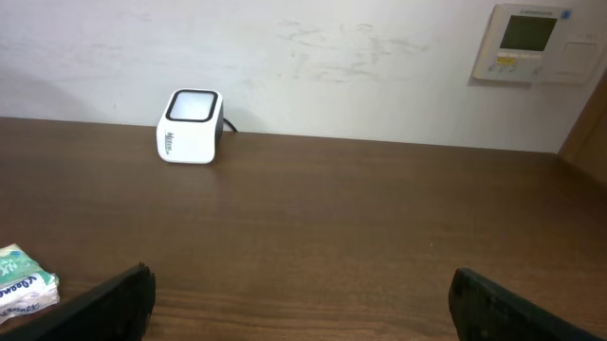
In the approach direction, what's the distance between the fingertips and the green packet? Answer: 5.0 inches from the fingertips.
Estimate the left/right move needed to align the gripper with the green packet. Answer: Looks like 9.4 inches to the left.
